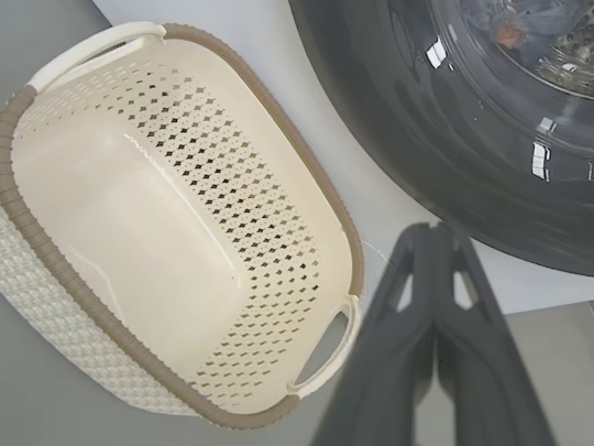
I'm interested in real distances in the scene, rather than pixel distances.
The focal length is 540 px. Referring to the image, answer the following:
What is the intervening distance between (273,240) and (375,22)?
0.264 meters

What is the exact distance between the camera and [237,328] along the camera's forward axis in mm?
550

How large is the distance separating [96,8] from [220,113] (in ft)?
0.519

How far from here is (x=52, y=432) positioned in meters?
0.441

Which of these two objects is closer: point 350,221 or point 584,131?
point 584,131

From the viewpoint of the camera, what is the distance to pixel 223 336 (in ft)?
1.795

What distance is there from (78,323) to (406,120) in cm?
24.0

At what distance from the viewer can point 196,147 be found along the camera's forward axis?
0.533 meters

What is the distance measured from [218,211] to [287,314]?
0.404 ft

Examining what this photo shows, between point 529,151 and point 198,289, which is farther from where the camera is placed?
point 198,289

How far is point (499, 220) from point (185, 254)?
0.302m

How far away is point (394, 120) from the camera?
15.29 inches

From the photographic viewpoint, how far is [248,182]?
0.534 metres

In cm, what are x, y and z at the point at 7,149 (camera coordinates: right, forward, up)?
(-15.2, 33.3, 4.2)

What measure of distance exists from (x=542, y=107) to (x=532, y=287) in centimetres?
19.0

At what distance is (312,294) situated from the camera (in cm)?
52.6

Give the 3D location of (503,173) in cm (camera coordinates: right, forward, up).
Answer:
(15.1, 37.9, 3.4)

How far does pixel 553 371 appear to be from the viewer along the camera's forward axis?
104.8 centimetres

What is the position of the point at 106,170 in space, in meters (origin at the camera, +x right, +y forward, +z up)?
(-0.161, 0.524, 0.049)

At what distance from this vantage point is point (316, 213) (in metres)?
0.520

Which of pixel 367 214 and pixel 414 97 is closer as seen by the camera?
pixel 414 97
